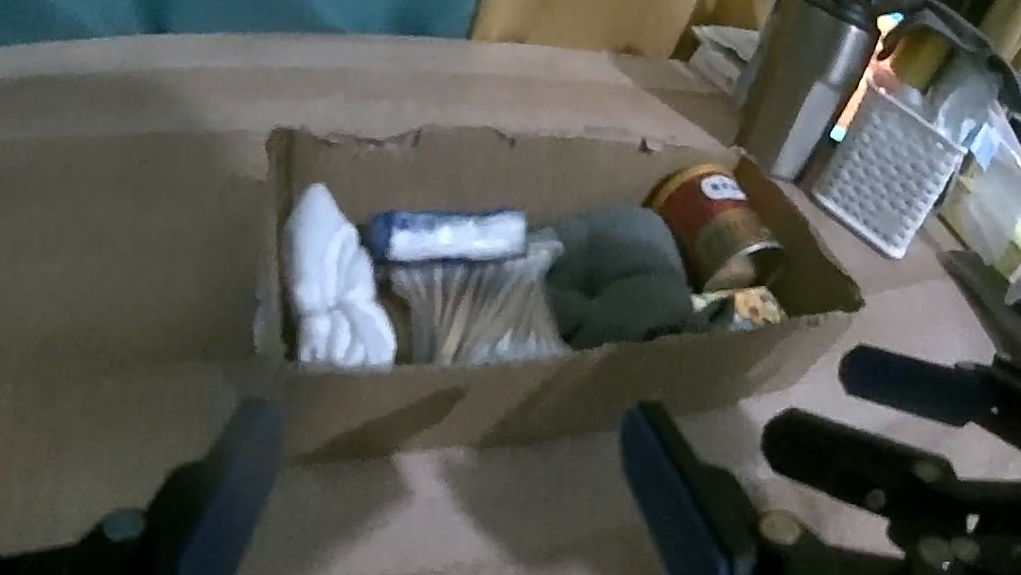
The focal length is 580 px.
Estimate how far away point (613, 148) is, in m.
0.279
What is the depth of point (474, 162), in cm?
26.5
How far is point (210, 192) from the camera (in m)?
0.304
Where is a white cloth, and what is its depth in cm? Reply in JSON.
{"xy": [333, 281], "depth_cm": 20.5}
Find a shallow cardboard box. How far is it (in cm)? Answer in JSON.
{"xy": [546, 400], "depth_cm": 19.5}
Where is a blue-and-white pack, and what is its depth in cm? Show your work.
Pixel: (451, 234)
Opposite edges: (363, 238), (527, 237)
Span in pixels = √((527 − 363)² + (238 − 237)²) = 164 px
True span ≈ 6.2 cm
Depth = focal length × true span ÷ span in pixels = 580 × 6.2 ÷ 164 = 21.9 cm
